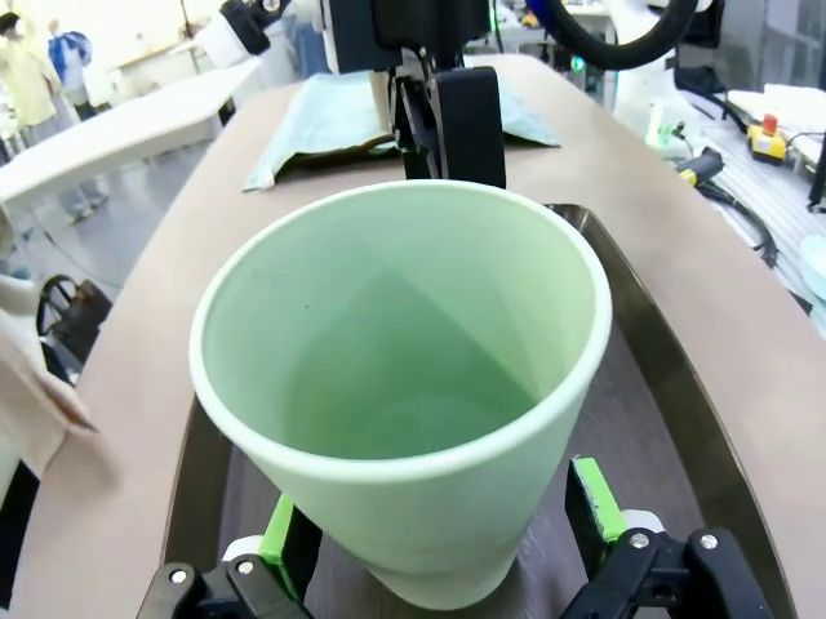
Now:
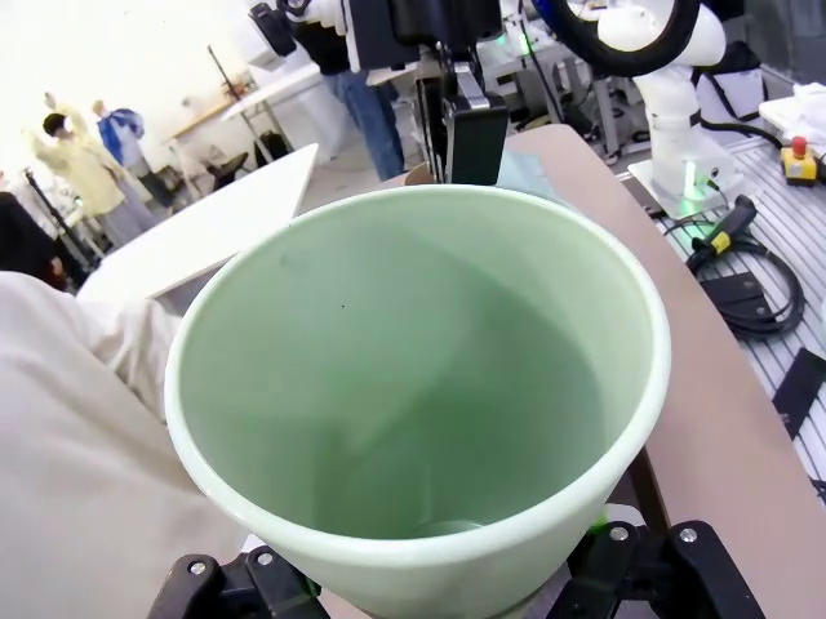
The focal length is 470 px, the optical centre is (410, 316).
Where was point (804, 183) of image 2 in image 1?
[770, 161]
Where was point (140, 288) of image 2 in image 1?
[42, 171]
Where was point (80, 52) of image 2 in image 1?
out of view
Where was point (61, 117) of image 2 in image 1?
[15, 18]
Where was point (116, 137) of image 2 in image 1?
[63, 59]
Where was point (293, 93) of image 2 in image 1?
hidden
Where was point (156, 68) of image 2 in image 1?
out of view
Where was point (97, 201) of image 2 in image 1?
[28, 111]
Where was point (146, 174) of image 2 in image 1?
[83, 103]
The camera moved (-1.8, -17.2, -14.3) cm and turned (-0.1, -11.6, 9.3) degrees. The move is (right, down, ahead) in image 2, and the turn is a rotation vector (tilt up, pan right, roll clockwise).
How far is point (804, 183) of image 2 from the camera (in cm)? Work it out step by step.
Match in image 1: (770, 161)
Lens distortion: too large to triangulate
Depth by eye ≈ 72.8 cm
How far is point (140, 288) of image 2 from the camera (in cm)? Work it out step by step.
Match in image 1: (42, 171)
Lens distortion: too large to triangulate
Depth by eye ≈ 136.6 cm
